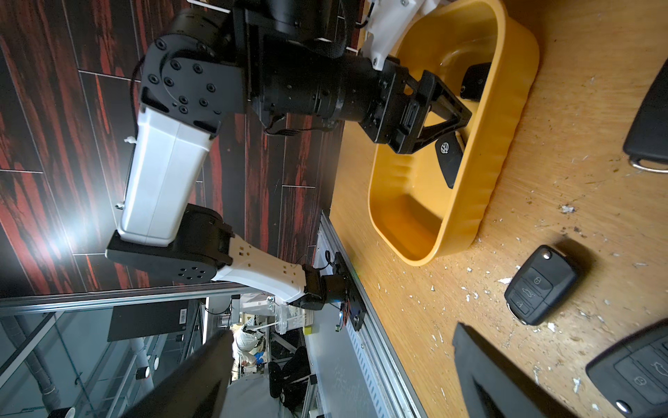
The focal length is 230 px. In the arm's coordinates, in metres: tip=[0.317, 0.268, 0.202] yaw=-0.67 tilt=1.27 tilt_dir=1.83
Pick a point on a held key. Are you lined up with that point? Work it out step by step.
Held key: at (447, 159)
Spot straight below the gripper: (601, 300)
Gap right in the picture ≈ -0.106 m
Gap up in the picture ≈ 0.128 m
Picture right, in the arm's axes = (cos(yaw), sin(yaw)) = (cos(-0.67), sin(-0.67)) = (0.784, -0.621)
Picture up, in the arm's axes = (-sin(yaw), cos(yaw)) = (0.621, 0.784)
Move = gap right × picture right + gap up × picture up = -0.106 × (0.784, -0.621) + 0.128 × (0.621, 0.784) = (-0.004, 0.166) m
Goal = tip + move = (0.317, 0.268) + (-0.004, 0.166) = (0.313, 0.434) m
Distance to move = √((-0.004)² + 0.166²) = 0.166 m
Lined up (within 0.02 m)? 0.166 ≥ 0.02, so no
